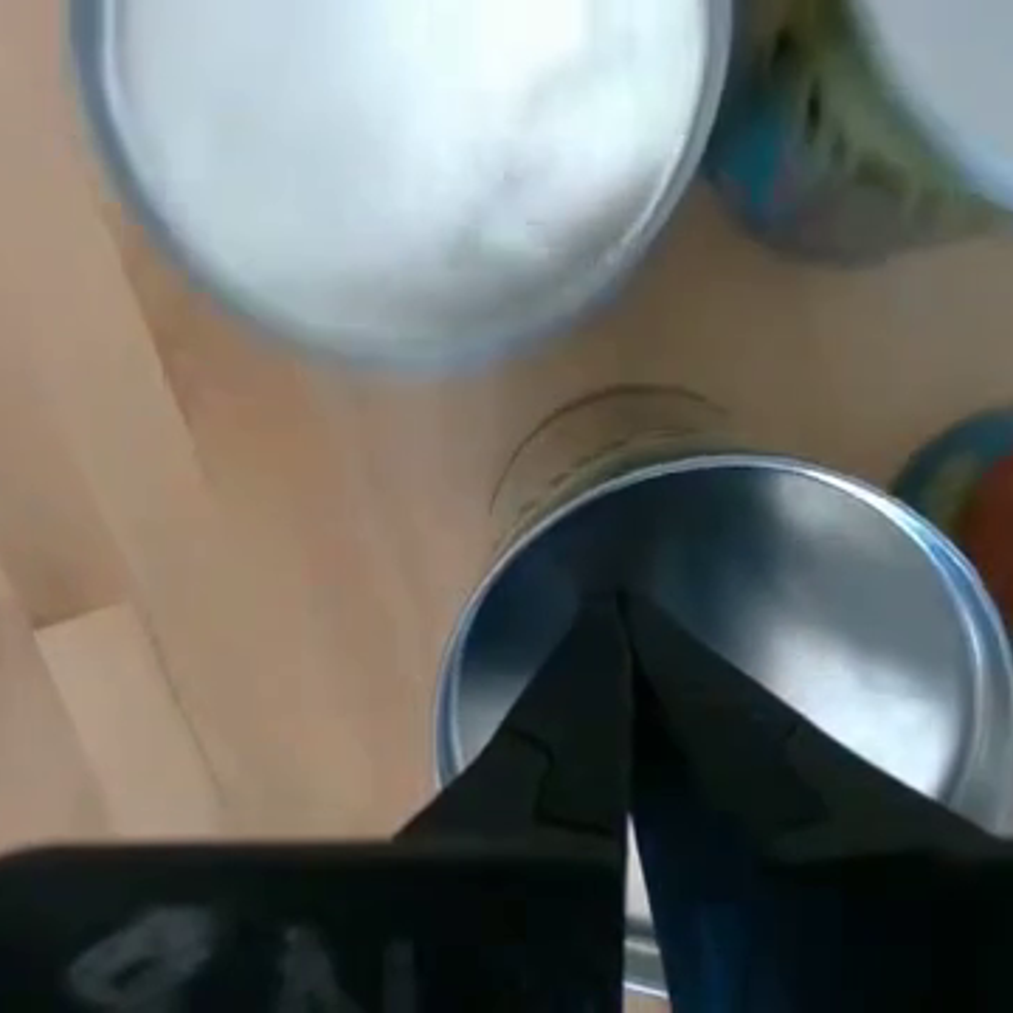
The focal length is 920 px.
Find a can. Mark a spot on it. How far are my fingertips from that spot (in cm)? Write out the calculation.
Where the fingertips would meet: pixel (614, 661), depth ≈ 10.9 cm
Can: pixel (786, 561), depth ≈ 11.9 cm
Forward = object depth - fingertip depth = 11.9 - 10.9 = 1.0 cm
Right of the fingertips ≈ 2.3 cm
Down from the fingertips ≈ -1.1 cm
Distance = sqrt(forward^2 + right^2 + down^2) = sqrt(1.0^2 + 2.3^2 + (-1.1)^2) = 2.7 cm
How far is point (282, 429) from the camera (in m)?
0.35
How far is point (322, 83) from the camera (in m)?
0.10
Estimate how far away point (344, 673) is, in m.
0.36
